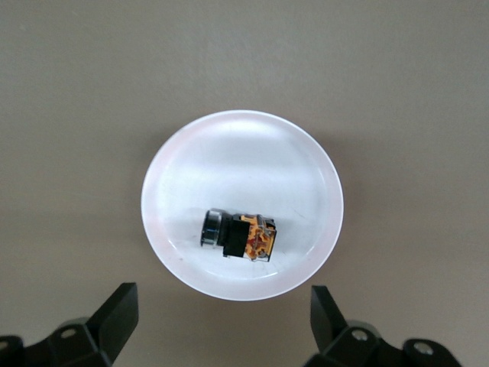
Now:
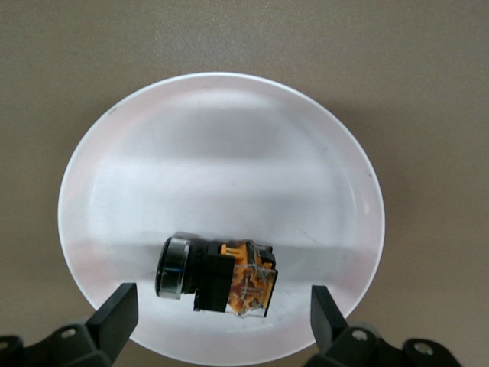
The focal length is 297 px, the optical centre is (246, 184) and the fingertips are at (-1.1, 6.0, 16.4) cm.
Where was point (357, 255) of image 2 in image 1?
[327, 226]
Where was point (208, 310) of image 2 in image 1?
[232, 255]
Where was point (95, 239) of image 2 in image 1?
[160, 211]
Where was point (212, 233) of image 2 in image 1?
[234, 209]
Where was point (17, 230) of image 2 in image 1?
[108, 205]
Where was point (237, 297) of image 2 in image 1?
[251, 247]
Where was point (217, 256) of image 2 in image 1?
[239, 221]
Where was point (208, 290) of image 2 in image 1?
[232, 242]
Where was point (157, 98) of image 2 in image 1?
[206, 124]
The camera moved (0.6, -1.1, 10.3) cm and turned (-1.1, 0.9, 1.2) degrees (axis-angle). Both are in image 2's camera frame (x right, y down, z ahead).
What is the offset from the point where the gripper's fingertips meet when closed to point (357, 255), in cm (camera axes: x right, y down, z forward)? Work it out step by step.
Same point in image 1: (327, 226)
Lens distortion: small
With the camera's turn undone = (327, 226) rotated by (1.1, -0.9, -1.2) degrees = (323, 218)
Shift in y = 218 - 255 = -37 px
Pixels from centre = 218 - 184 = 34 px
Depth = (focal length * move down - pixels from centre * move ahead) / shift = (297 * (-1.1) - 34 * 10.3) / (-37) = (-326.7 - 350.2) / (-37) = -676.9 / (-37) = 18.3 cm
Right of the camera = (x - centre x) * depth / focal length = (357 - 246) * 18.3 / 297 = 6.8 cm
Down from the camera = (y - centre y) * depth / focal length = (255 - 184) * 18.3 / 297 = 4.4 cm
Offset = (right, down, depth) - fingertips = (6.8, 4.4, 18.3) - (-1.1, 6.0, 16.4) = (7.9, -1.6, 1.9) cm
Between the fingers? no
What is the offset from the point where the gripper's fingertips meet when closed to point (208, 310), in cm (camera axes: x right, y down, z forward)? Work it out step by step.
Same point in image 1: (232, 255)
Lens distortion: small
With the camera's turn undone = (232, 255) rotated by (1.1, -0.9, -1.2) degrees = (229, 249)
Shift in y = 249 - 310 = -61 px
Pixels from centre = 249 - 184 = 65 px
Depth = (focal length * move down - pixels from centre * move ahead) / shift = (297 * (-1.1) - 65 * 10.3) / (-61) = (-326.7 - 669.5) / (-61) = -996.2 / (-61) = 16.3 cm
Right of the camera = (x - centre x) * depth / focal length = (208 - 246) * 16.3 / 297 = -2.1 cm
Down from the camera = (y - centre y) * depth / focal length = (310 - 184) * 16.3 / 297 = 6.9 cm
Offset = (right, down, depth) - fingertips = (-2.1, 6.9, 16.3) - (-1.1, 6.0, 16.4) = (-1.0, 0.9, -0.1) cm
Between the fingers? yes
